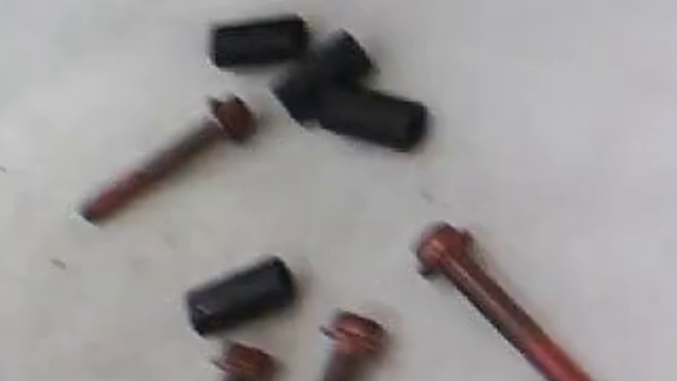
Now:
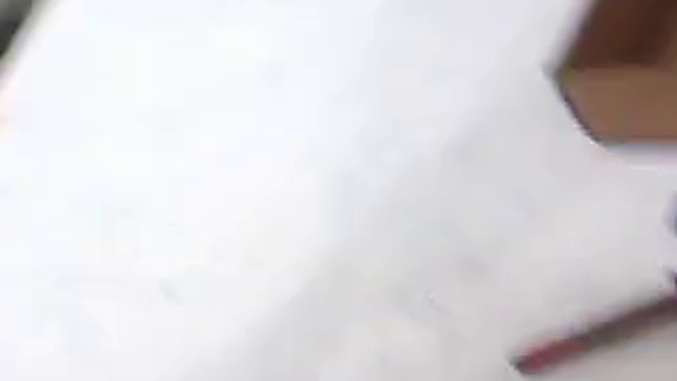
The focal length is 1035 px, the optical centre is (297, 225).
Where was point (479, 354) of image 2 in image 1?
[50, 210]
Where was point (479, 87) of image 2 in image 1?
out of view
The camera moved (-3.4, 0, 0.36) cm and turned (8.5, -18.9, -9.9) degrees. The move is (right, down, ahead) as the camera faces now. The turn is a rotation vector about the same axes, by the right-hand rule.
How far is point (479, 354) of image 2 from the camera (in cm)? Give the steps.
Same point in image 1: (50, 210)
Lens distortion: small
Without the rotation = (50, 210) rotated by (-8.5, 18.9, 9.9) degrees = (388, 351)
Disparity in x = 388 - 479 = -91 px
Pixels from centre = 388 - 297 = 91 px
Depth = (focal length × move right - pixels from centre × move ahead) / disparity = (1035 × (-3.4) - 91 × 0.36) / (-91) = (-3519 - 32.76) / (-91) = -3551.76 / (-91) = 39.0 cm
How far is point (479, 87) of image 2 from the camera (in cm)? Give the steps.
Same point in image 1: out of view, so can't triangulate
Depth by eye ≈ 47.9 cm
